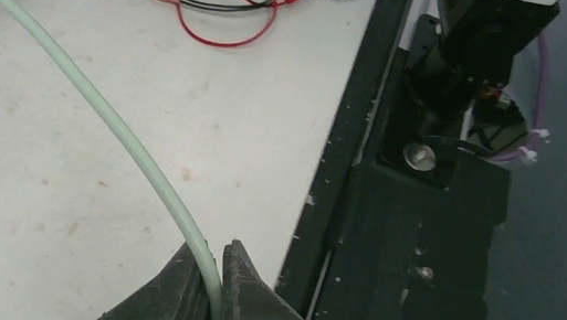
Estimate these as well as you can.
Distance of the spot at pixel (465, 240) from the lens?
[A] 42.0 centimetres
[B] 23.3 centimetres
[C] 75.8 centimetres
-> A
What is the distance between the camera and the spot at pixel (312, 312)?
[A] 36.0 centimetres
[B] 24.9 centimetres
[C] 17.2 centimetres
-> A
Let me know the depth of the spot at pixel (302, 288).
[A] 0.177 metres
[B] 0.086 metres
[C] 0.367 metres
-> C
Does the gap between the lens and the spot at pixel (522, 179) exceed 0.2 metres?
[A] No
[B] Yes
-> B
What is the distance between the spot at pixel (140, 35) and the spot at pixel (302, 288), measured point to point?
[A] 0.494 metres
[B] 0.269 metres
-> B
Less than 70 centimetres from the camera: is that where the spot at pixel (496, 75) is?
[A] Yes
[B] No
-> A
